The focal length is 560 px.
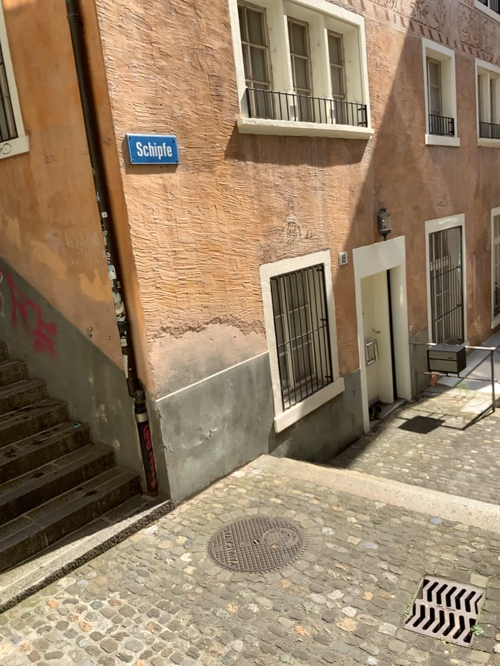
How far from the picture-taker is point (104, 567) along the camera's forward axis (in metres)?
3.89

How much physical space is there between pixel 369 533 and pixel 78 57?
4.09 m

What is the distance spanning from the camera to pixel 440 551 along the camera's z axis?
3738 millimetres

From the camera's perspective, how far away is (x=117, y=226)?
4.18 metres

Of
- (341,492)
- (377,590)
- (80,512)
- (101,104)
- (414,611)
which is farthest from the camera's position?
(341,492)

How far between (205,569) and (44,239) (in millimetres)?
2960

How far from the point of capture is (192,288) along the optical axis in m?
4.76

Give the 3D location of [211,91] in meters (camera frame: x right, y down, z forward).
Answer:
(-0.34, -2.06, 4.78)

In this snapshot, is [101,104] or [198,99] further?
[198,99]

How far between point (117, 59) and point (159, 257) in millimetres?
1448

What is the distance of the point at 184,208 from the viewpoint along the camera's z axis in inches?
182

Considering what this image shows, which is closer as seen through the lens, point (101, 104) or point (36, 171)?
point (101, 104)

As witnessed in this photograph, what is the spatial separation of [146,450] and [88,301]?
1.33 m

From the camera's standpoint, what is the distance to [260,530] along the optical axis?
418 centimetres

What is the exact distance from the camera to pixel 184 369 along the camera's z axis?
15.6 feet

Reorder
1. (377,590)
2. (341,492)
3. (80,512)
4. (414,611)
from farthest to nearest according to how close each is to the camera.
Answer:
(341,492), (80,512), (377,590), (414,611)

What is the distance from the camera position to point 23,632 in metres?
3.31

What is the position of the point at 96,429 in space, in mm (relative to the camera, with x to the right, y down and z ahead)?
(-1386, 881, 4988)

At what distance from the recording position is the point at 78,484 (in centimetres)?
461

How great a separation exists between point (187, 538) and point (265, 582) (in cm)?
84

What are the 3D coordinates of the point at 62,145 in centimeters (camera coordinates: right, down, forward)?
(-146, -144, 432)

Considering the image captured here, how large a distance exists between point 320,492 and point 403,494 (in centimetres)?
68

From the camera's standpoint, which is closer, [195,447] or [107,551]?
[107,551]
